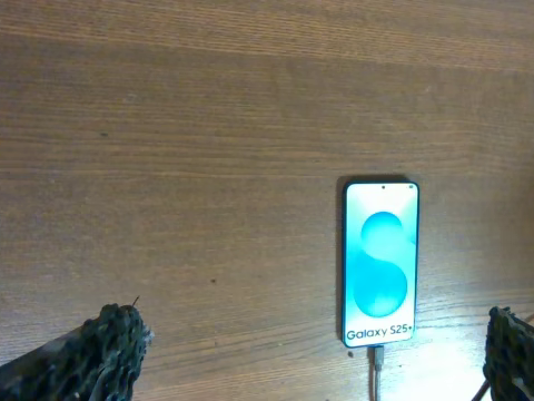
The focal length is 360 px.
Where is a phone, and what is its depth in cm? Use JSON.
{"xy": [382, 204], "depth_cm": 33.7}
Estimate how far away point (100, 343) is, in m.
0.077
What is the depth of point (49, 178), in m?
0.269
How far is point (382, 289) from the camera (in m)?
0.345
